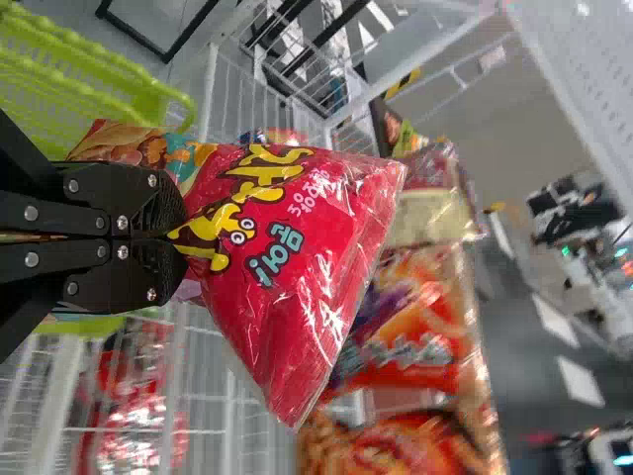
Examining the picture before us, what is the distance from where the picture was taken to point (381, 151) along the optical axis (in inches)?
57.17

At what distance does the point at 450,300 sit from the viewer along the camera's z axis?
0.397m

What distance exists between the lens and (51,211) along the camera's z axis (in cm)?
10.4

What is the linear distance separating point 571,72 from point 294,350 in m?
0.478

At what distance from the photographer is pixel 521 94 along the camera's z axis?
1.793 metres

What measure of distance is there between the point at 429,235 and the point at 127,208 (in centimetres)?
40.0

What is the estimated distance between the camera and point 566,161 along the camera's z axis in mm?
2202

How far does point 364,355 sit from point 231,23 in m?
0.536

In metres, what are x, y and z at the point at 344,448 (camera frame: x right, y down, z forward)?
(0.022, 0.202, 0.365)

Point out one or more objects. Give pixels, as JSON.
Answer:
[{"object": "bag", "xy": [288, 257]}]

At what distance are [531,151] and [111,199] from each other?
239.2 centimetres

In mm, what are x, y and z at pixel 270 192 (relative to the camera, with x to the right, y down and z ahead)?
(-23, -19, 175)

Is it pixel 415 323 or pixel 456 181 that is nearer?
pixel 415 323

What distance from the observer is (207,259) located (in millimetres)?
160

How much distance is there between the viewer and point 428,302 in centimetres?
40.1

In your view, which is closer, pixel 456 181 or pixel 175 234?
pixel 175 234

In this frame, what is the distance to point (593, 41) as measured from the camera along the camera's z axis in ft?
1.451

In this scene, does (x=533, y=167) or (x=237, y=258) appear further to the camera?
(x=533, y=167)
